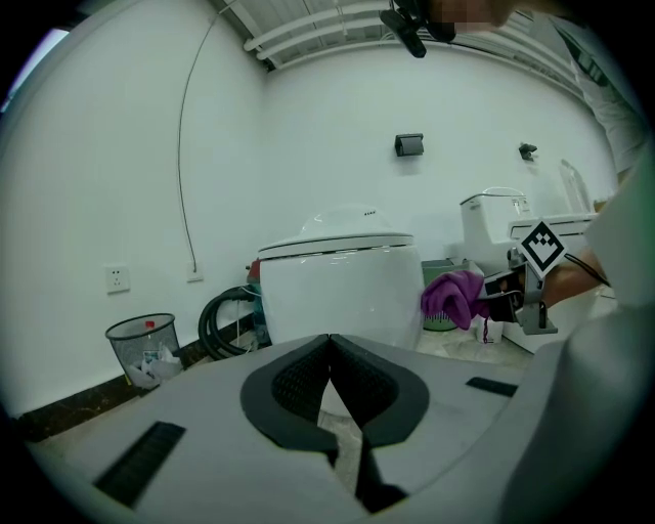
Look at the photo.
1. How far does the surface at (277, 133) lie from the point of view of this shot?
1074 mm
2. Between the surface at (207, 318) and the surface at (430, 302), which is at greater depth?
the surface at (207, 318)
3. What's the z-distance of the surface at (456, 202) from the camera?
804 mm
4. How far away from the viewer does the surface at (293, 297) sit?
215 mm
5. Depth of the surface at (312, 249) from the viewer?
203 mm
6. Work out how far the surface at (356, 194) is from the camera's viewpoint.
967 mm
7. How far is it from the surface at (293, 297) over to the surface at (207, 318)?
656 mm
